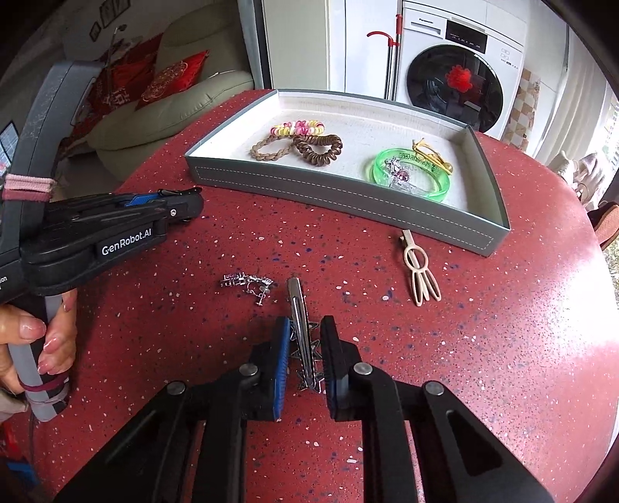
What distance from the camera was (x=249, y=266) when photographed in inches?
6.46

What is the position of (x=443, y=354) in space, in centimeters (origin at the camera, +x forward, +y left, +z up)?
(12.1, -8.7, -5.6)

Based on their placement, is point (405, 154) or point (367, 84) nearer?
point (405, 154)

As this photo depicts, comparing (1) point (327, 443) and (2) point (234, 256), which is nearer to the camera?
(1) point (327, 443)

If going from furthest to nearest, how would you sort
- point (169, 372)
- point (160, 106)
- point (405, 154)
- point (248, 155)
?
point (160, 106)
point (248, 155)
point (405, 154)
point (169, 372)

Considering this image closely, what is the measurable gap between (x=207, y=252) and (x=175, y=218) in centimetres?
3.7

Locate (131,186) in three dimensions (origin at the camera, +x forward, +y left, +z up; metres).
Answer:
(0.248, 0.232, 0.106)

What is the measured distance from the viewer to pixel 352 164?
8.53 inches

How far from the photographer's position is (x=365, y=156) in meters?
0.224

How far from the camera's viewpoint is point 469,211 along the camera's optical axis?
0.586 feet

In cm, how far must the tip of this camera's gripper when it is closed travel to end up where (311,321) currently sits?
1.1

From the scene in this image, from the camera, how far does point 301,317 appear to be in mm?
122

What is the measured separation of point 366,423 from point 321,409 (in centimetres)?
6.7

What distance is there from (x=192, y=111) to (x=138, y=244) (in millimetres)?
862

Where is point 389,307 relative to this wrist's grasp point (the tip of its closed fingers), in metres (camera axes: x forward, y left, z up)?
(0.013, -0.053, 0.010)

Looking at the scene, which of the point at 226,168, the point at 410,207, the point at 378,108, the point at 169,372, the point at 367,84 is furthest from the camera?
the point at 367,84

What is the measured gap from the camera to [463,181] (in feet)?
0.666

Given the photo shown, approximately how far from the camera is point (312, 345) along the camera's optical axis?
0.399 feet

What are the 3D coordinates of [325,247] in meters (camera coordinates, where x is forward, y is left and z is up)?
(0.169, -0.016, 0.012)

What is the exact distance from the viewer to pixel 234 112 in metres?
0.346

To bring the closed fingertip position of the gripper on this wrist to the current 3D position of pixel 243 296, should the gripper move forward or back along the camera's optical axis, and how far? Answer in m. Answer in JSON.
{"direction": "forward", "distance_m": 0.023}

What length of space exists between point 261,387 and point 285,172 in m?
0.149

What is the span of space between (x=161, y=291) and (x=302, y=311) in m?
0.111

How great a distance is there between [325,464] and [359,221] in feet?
0.556

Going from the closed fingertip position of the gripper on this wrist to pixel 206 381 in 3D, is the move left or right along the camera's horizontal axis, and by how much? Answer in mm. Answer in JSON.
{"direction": "left", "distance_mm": 59}

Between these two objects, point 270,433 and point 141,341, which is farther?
point 141,341

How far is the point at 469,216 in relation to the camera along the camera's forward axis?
0.134 meters
